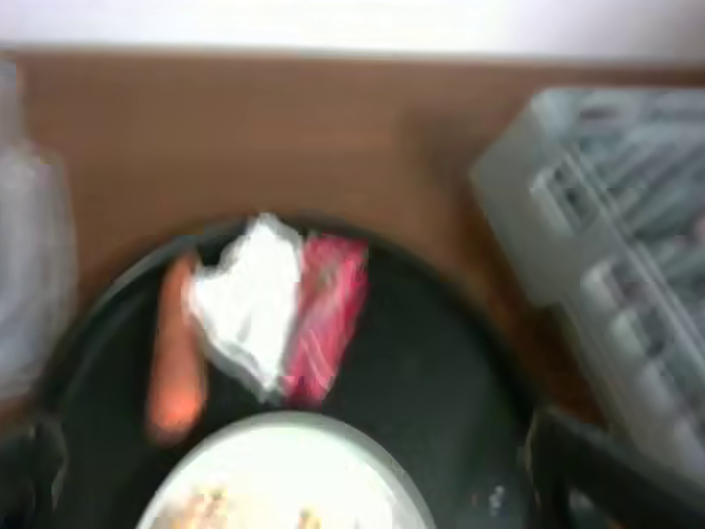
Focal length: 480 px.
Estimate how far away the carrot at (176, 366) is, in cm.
33.8
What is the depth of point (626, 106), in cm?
47.6
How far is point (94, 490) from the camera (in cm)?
29.1
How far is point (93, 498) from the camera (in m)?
0.289
